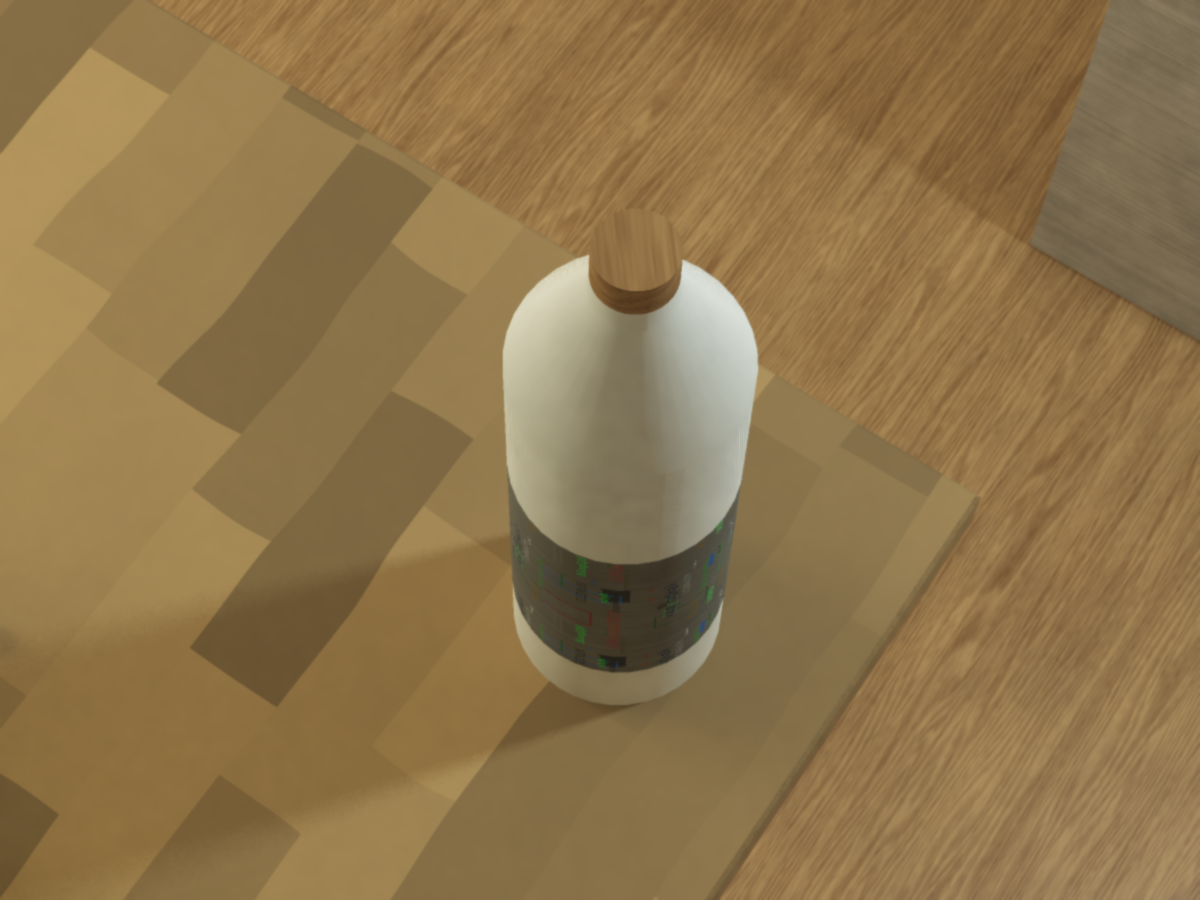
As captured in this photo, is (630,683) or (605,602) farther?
(630,683)

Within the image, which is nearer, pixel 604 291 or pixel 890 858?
pixel 604 291

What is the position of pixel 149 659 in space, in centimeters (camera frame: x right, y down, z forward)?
(-18.9, 8.8, 110.4)

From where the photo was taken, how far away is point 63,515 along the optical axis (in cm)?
113.1

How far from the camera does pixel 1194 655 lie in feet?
6.918

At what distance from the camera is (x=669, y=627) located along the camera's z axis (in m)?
1.027

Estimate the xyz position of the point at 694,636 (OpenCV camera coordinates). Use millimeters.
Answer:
(38, 75, 1058)

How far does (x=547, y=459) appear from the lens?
899 millimetres

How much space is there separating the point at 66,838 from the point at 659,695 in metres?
0.250

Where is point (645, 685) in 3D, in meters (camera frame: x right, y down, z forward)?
(0.019, 0.097, 1.080)

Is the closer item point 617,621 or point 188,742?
point 617,621

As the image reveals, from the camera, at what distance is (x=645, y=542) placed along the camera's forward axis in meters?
0.940

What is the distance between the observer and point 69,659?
1103mm

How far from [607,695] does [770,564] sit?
95 mm

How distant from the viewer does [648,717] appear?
3.595ft

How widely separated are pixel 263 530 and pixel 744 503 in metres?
0.207

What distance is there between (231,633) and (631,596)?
20.9 cm

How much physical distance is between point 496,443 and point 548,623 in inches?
5.14

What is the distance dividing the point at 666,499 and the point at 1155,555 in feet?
4.300

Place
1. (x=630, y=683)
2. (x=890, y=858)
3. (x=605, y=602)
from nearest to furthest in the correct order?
(x=605, y=602) < (x=630, y=683) < (x=890, y=858)

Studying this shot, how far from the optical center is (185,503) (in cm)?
113.4

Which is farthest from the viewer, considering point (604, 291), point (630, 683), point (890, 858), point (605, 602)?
point (890, 858)

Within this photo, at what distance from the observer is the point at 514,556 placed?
103.1 cm
